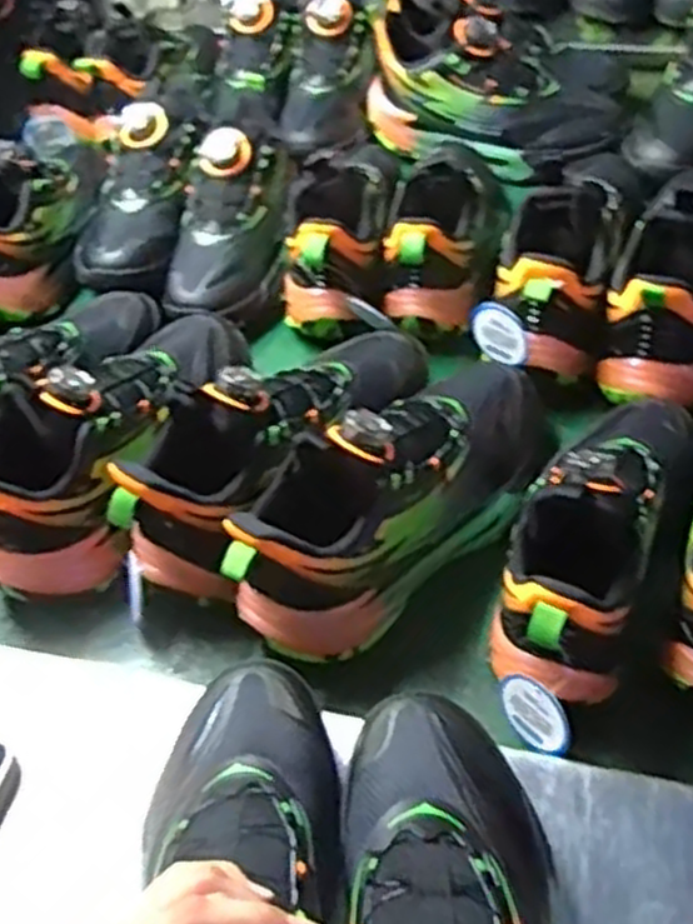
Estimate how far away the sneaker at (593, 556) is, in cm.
56.9
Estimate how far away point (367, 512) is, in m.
0.554
